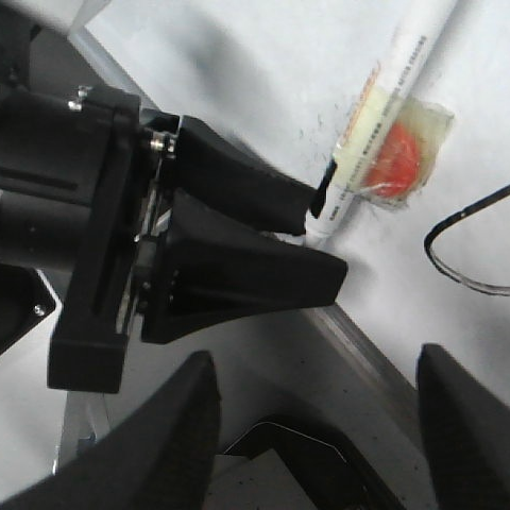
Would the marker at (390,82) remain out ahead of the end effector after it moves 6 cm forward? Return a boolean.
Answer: True
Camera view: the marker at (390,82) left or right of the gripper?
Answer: Right.
